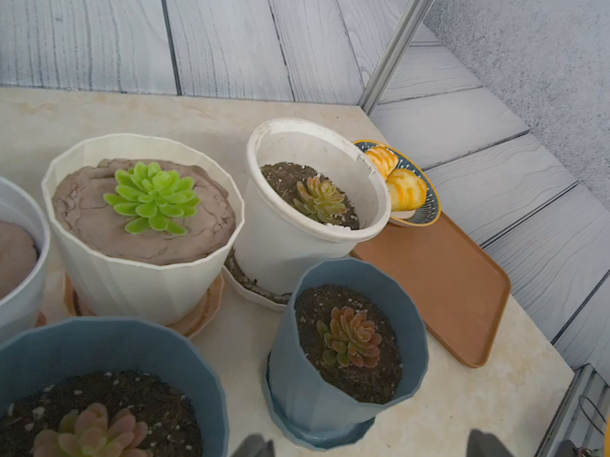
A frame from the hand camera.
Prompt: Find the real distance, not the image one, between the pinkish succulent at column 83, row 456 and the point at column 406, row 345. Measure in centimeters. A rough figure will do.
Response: That's roughly 26 cm.

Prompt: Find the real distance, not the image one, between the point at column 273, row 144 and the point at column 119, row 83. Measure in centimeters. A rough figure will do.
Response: That's roughly 28 cm.

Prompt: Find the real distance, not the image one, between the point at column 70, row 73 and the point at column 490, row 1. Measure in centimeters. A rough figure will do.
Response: That's roughly 69 cm.

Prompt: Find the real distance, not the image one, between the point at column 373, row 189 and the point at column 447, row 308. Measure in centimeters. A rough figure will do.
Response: That's roughly 26 cm.

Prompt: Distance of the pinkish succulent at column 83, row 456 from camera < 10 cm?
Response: No

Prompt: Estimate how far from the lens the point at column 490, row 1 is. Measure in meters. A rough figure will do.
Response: Its depth is about 0.64 m.

